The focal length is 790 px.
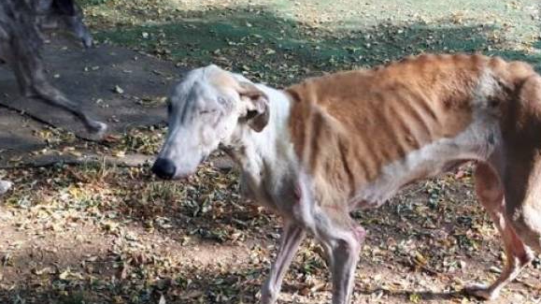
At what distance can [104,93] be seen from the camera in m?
6.65

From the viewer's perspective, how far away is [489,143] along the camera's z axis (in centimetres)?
359

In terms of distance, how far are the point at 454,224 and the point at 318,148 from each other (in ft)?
6.43

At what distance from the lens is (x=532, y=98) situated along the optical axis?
3.49 m

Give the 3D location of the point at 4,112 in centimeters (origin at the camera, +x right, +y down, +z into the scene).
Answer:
(-214, -32, 625)

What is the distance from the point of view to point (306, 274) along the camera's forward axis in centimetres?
447

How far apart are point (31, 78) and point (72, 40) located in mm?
628

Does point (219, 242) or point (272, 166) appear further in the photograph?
point (219, 242)

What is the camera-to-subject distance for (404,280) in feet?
14.7

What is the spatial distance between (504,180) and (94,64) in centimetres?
452

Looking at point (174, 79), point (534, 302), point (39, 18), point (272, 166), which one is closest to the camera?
point (272, 166)

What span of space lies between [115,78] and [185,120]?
13.8ft

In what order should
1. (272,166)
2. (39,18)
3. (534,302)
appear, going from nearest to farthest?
(272,166) < (534,302) < (39,18)

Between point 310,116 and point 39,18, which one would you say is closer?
point 310,116

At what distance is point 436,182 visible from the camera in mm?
5520

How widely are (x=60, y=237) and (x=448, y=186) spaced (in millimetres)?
2625

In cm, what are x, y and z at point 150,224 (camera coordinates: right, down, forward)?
(-75, 45, 489)

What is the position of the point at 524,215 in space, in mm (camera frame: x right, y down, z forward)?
(1144, 287, 3610)

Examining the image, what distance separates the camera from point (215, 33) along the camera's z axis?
8.19m

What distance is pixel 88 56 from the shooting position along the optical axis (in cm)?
733

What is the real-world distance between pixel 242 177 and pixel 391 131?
719mm

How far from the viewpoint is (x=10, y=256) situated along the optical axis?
4486 millimetres

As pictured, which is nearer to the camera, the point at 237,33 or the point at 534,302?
the point at 534,302
